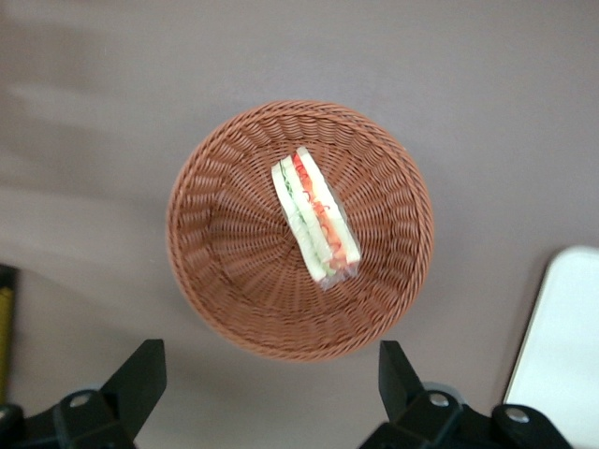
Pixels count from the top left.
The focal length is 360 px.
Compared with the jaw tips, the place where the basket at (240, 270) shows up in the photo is higher.
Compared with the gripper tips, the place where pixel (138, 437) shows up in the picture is lower.
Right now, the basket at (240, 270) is 29.4 cm from the gripper tips.
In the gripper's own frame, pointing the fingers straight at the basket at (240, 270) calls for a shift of 6.3 cm to the left and 4.6 cm down.
